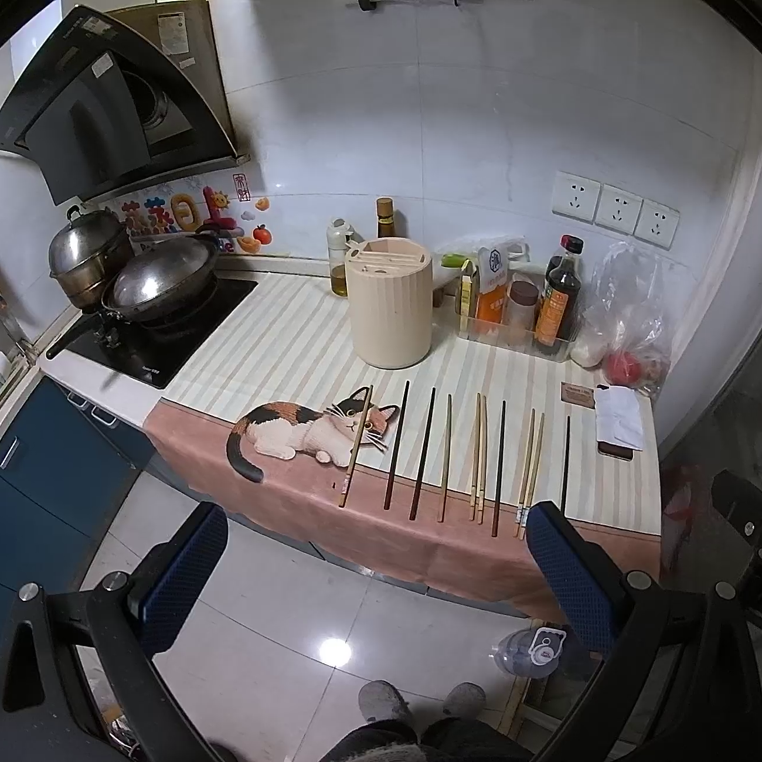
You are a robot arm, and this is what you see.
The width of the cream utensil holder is 143 millimetres.
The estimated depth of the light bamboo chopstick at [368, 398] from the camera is 640 millimetres.
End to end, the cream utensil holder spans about 247 millimetres.
